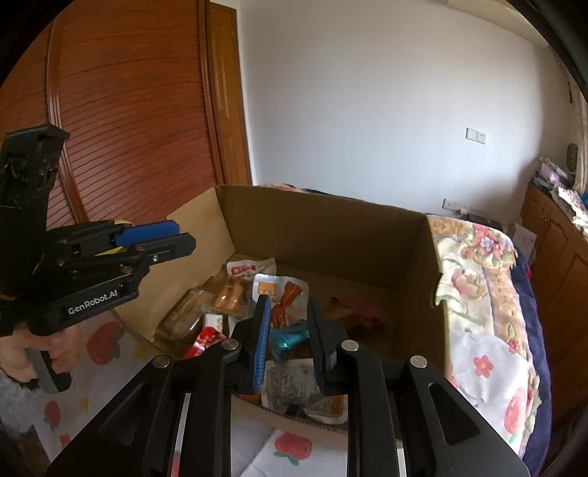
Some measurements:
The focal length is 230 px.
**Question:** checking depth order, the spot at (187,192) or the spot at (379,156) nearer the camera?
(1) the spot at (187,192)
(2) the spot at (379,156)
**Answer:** (1)

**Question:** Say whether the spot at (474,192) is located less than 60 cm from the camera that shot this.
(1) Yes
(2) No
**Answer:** (2)

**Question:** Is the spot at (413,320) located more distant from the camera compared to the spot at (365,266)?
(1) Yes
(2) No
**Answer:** (2)

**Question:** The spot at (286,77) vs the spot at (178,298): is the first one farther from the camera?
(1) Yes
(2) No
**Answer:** (1)

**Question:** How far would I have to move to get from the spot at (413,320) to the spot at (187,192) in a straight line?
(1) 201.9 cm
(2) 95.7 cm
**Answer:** (2)

